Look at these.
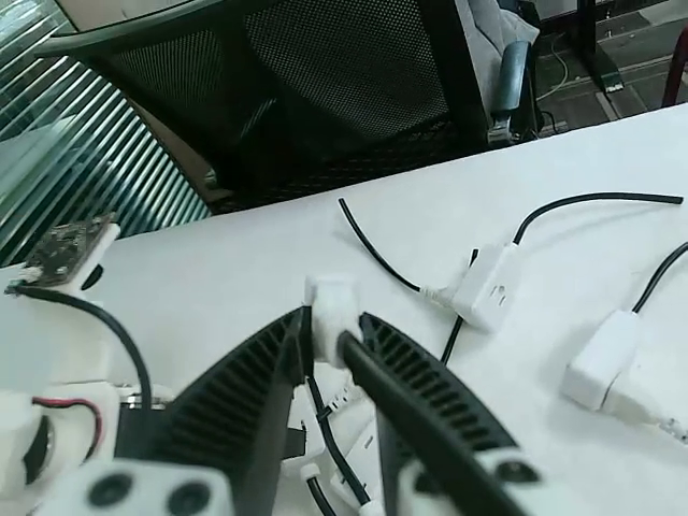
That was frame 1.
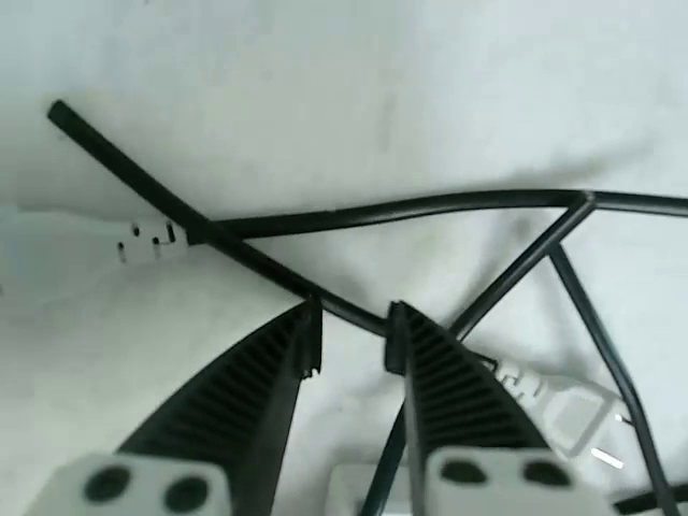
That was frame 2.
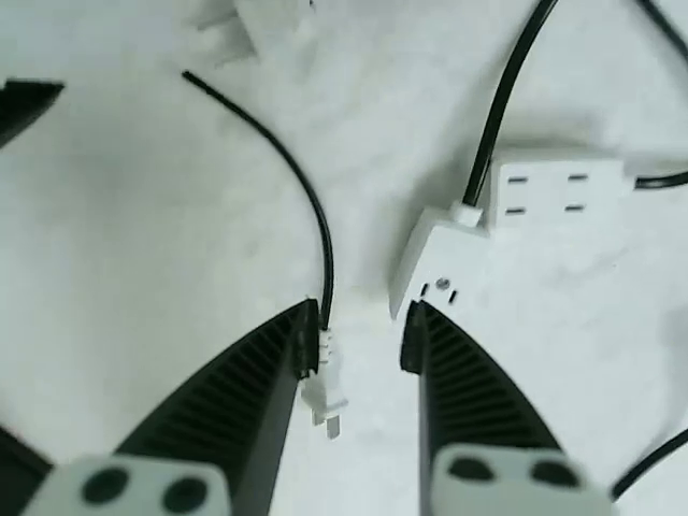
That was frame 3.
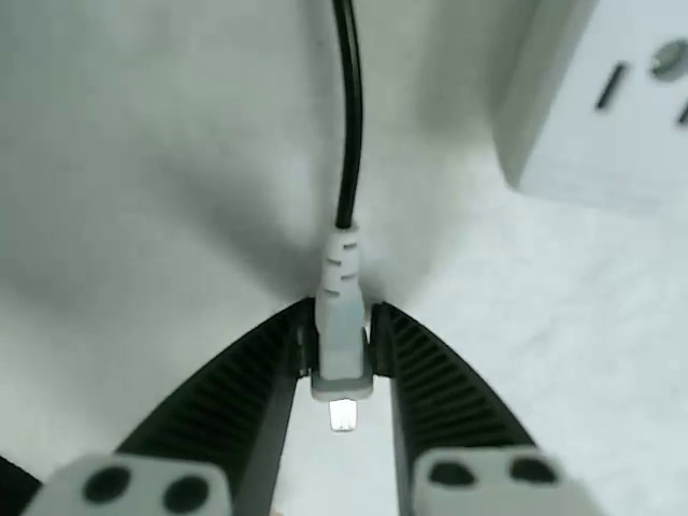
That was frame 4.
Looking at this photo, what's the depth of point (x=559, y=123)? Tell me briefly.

3.0 inches.

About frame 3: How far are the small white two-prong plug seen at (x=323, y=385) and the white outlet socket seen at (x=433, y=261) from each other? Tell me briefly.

~3.5 inches

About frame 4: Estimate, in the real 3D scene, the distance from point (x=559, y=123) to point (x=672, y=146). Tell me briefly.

Looks like 0.7 inches.

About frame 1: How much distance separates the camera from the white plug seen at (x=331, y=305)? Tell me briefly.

Approximately 5.1 inches.

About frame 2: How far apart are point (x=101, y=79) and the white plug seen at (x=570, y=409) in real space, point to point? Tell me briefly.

Somewhere around 6.2 inches.

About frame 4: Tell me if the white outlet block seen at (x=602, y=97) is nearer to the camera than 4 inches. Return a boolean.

true

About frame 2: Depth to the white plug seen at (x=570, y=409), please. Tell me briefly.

Somewhere near 5.9 inches.

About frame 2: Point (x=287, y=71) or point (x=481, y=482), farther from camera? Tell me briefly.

Point (x=287, y=71).

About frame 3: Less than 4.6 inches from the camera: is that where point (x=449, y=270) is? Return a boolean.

false

